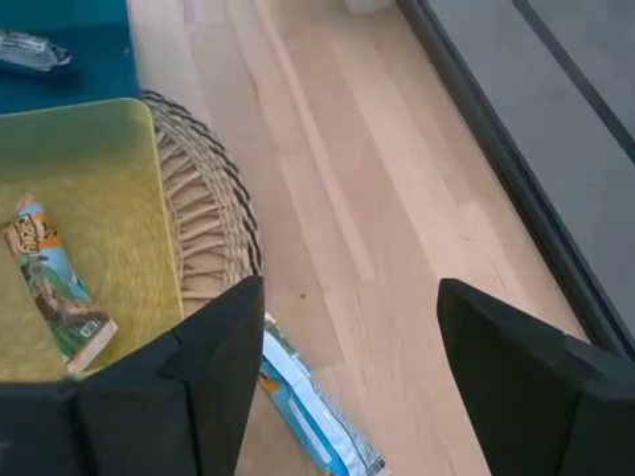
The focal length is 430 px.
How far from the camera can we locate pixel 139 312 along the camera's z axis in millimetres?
305

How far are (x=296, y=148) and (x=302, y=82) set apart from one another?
0.265 feet

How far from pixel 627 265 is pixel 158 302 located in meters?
1.579

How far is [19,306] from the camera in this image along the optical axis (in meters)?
0.295

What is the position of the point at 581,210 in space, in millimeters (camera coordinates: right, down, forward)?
(906, -93, 1473)

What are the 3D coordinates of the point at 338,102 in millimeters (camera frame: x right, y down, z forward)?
(20, -133, 419)

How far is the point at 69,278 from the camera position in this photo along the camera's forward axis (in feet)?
0.953

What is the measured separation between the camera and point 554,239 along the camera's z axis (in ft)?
1.204

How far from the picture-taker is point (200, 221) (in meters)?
0.345

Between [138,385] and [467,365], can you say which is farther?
[467,365]

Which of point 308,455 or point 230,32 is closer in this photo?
point 308,455

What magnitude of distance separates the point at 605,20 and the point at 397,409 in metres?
2.329

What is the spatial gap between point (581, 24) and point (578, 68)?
0.286 metres

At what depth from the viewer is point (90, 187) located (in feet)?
1.119

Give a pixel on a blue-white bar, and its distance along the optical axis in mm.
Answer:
(310,399), 277 mm

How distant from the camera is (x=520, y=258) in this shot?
370 mm

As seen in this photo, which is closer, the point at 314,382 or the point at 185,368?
the point at 185,368

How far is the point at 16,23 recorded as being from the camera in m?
0.393
